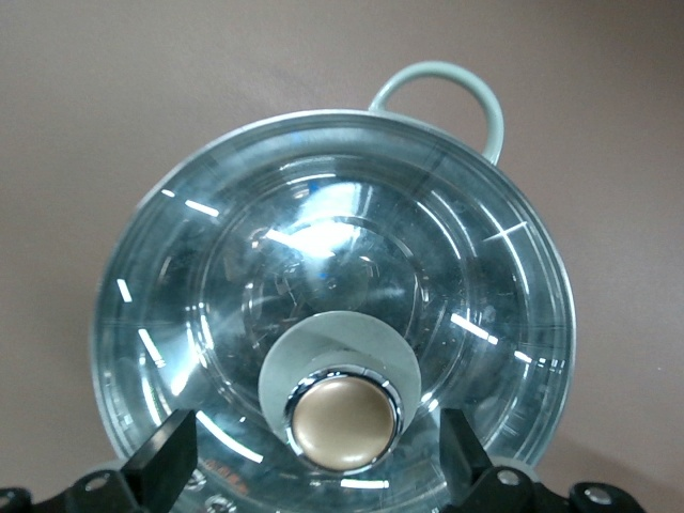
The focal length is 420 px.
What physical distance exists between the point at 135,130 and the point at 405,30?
0.723 ft

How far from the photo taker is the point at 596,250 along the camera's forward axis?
35.2cm

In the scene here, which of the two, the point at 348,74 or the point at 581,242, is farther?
the point at 581,242

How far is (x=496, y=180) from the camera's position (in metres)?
0.211

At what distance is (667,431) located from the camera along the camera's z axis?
38.2 centimetres

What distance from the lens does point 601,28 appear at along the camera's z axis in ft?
1.069

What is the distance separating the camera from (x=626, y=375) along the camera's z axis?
0.371 meters

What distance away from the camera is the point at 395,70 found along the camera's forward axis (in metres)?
0.320

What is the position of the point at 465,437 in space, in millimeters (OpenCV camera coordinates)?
(37, 54, 126)

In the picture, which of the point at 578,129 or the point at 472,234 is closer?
the point at 472,234

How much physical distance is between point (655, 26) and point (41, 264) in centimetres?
52.2

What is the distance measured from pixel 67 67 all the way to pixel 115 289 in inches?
8.14

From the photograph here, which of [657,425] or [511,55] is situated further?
[657,425]

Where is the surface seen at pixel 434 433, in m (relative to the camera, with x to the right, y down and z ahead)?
(0.049, 0.096, 0.229)

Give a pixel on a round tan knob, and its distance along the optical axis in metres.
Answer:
(342, 420), 0.149 metres

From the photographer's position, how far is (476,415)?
252 mm

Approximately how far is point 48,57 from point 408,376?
0.340 meters

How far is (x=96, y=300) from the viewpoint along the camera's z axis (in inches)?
7.88
